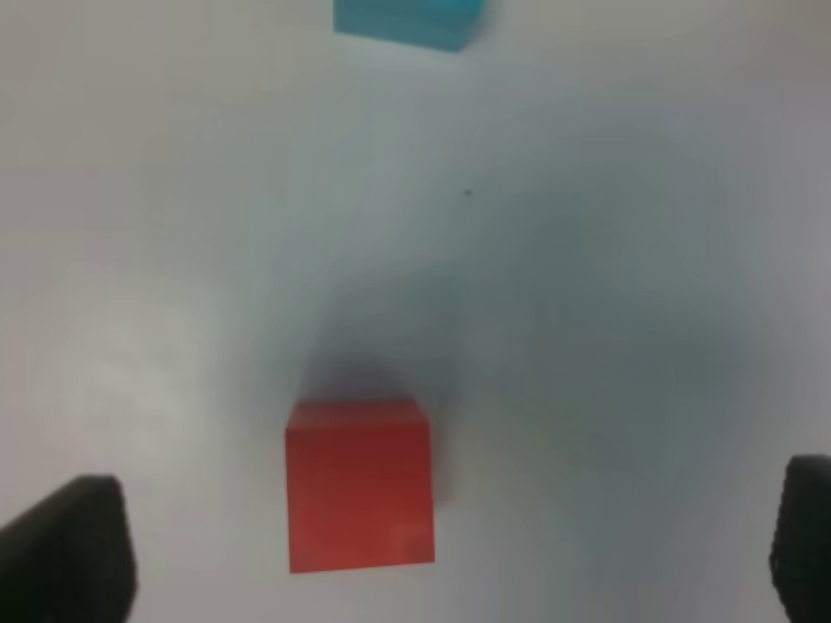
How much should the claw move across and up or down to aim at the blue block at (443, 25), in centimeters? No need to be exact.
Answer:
right: 1 centimeter and up: 6 centimeters
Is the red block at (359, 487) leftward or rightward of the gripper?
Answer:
left
